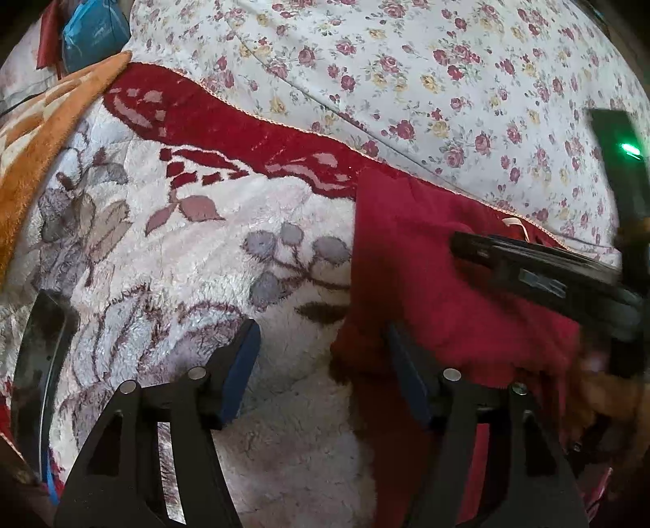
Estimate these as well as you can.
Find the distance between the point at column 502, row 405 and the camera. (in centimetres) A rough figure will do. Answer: approximately 6 cm
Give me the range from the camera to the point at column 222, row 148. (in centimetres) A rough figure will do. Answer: approximately 26 cm
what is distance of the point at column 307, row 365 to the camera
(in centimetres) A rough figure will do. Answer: approximately 12 cm
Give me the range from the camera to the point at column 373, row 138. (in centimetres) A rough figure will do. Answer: approximately 29 cm
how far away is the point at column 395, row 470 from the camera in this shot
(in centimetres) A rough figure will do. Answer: approximately 9 cm
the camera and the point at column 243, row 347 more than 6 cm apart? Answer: yes
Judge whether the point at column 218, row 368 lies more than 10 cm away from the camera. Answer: no
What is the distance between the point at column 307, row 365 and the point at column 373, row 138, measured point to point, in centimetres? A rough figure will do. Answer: approximately 29 cm
